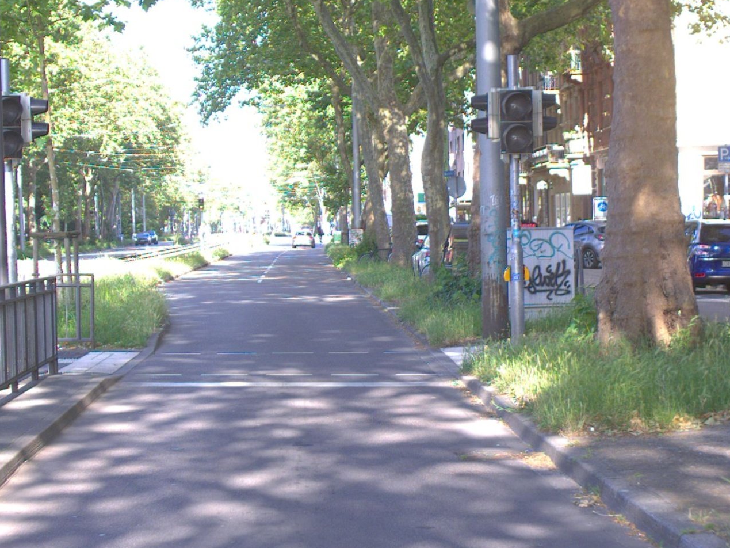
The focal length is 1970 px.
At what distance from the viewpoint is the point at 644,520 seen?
1042cm

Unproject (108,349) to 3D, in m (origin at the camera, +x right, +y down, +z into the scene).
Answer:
(-3.29, 0.96, 25.19)

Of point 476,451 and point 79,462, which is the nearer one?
point 79,462

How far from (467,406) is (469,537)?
7849mm

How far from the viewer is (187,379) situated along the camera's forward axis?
68.9ft

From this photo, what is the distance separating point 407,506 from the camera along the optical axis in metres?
11.5

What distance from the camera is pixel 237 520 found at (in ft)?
35.7

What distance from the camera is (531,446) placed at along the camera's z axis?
1482 centimetres

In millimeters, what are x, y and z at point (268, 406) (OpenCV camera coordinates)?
(-877, 1198, 17988)

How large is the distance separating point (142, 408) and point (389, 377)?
4.39 m

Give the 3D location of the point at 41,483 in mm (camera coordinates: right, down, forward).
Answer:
(-2036, 1304, 12350)

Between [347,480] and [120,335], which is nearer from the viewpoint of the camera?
[347,480]

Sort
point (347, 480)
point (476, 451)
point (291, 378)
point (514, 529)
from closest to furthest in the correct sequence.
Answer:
point (514, 529)
point (347, 480)
point (476, 451)
point (291, 378)

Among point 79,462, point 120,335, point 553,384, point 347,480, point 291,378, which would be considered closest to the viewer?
point 347,480

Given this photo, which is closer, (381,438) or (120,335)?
(381,438)

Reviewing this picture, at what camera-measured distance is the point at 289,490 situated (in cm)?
1214

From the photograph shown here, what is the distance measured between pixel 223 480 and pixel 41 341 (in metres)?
6.06

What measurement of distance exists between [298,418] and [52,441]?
316 centimetres

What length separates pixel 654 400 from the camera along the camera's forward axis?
45.7 ft

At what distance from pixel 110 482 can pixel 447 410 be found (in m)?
5.69

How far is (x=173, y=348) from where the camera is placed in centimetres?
2579

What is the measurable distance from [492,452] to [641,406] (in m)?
1.21

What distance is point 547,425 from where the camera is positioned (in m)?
14.9
